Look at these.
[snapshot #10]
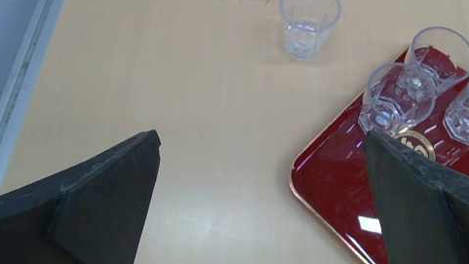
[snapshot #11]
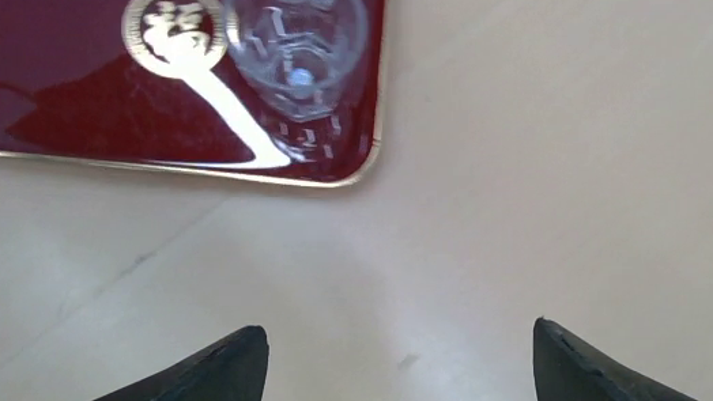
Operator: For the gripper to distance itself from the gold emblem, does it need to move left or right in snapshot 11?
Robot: right
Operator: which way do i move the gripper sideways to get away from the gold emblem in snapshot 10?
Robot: left
